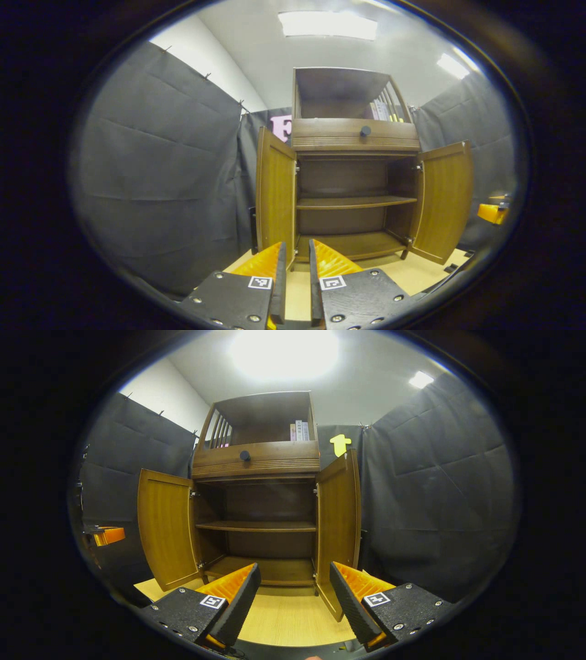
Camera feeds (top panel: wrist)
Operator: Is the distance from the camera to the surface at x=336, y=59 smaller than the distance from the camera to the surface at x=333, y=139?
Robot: no
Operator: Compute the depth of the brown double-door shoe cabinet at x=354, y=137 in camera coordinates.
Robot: 28.6 cm
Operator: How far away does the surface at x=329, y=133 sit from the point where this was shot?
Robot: 28.9 cm
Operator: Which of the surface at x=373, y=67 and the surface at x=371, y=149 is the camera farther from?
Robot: the surface at x=373, y=67
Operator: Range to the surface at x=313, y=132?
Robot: 29.0 cm
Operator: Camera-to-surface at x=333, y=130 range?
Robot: 28.9 cm
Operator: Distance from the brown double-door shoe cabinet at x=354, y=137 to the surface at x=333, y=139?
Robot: 5.0 cm
